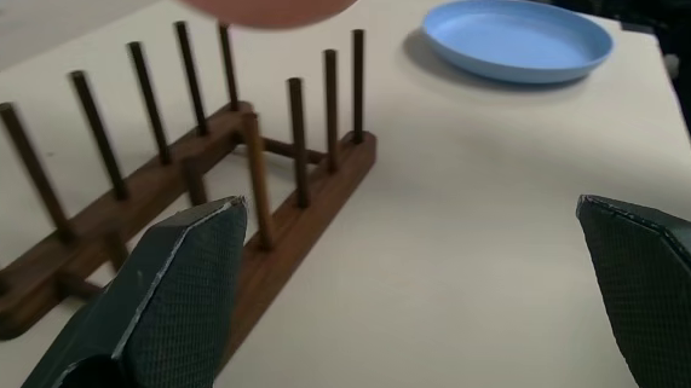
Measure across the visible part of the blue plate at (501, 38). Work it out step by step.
True span: about 18.5 cm
Edges: (424, 25), (607, 56)
Apparent span = sqrt((607 - 424)^2 + (56 - 25)^2) = 186 px
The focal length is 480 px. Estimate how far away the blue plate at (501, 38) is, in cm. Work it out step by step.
Depth = focal length * true span / apparent span = 480 * 18.5 / 186 = 47.7 cm
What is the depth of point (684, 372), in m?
0.07
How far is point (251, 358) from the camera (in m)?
0.21
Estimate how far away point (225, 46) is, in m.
0.32
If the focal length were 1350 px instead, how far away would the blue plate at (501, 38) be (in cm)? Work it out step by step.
Depth = focal length * true span / apparent span = 1350 * 18.5 / 186 = 134.3 cm
